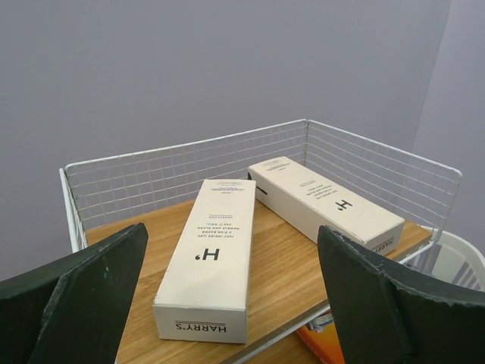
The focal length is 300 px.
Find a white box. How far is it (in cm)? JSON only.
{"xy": [202, 295], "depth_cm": 17.8}
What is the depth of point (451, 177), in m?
0.266
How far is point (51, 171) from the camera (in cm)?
34.8
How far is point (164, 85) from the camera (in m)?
0.371
